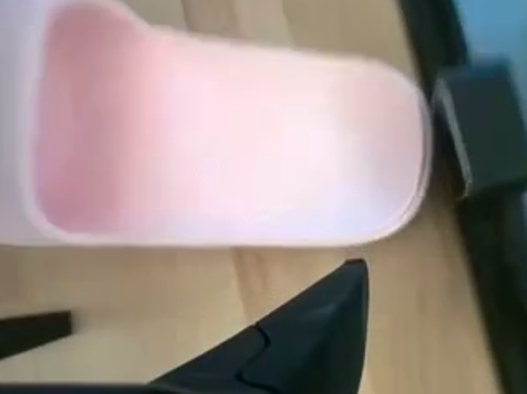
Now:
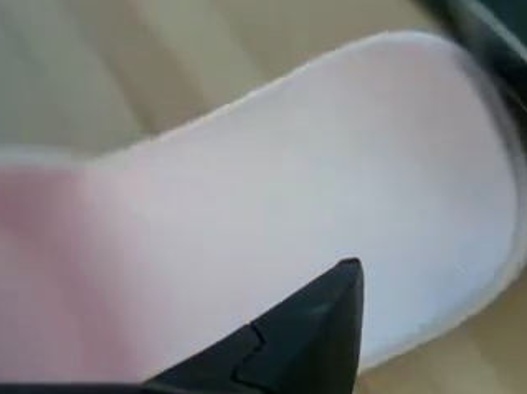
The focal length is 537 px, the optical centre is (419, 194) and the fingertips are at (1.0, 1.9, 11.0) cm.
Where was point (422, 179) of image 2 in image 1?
[364, 159]
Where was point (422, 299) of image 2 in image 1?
[329, 221]
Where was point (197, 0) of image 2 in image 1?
out of view
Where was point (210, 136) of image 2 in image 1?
[242, 62]
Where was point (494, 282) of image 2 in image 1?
[373, 235]
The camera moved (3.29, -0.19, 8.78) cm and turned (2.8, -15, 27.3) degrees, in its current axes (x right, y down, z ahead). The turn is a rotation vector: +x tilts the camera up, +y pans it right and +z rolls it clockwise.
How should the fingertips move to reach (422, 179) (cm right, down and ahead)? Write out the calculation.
In image 1: (364, 159)
Lens distortion: small
Without the rotation = (364, 159) rotated by (-2.8, 15, -27.3) degrees = (496, 180)
Shift in x = 496 - 422 = 74 px
Pixels from centre = 496 - 419 = 77 px
Depth = (focal length * move right - pixels from centre * move ahead) / shift = (537 * 3.29 - 77 * 8.78) / 74 = (1766.73 - 676.06) / 74 = 1090.67 / 74 = 14.7 cm
Right of the camera = (x - centre x) * depth / focal length = (422 - 419) * 14.7 / 537 = 0.1 cm
Down from the camera = (y - centre y) * depth / focal length = (179 - 194) * 14.7 / 537 = -0.4 cm
Offset = (right, down, depth) - fingertips = (0.1, -0.4, 14.7) - (1.0, 1.9, 11.0) = (-0.9, -2.3, 3.7) cm
If I closed now, would that point be between the fingertips? no
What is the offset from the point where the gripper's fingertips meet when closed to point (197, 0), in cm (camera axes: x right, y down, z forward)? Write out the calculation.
In image 1: out of view, so can't triangulate
Estimated depth: about 19.1 cm
Right of the camera = (x - centre x) * depth / focal length = (197 - 419) * 19.1 / 537 = -7.9 cm
Down from the camera = (y - centre y) * depth / focal length = (0 - 194) * 19.1 / 537 = -6.9 cm
Offset = (right, down, depth) - fingertips = (-7.9, -6.9, 19.1) - (1.0, 1.9, 11.0) = (-8.9, -8.8, 8.1) cm
If I closed now, would that point be between the fingertips? no
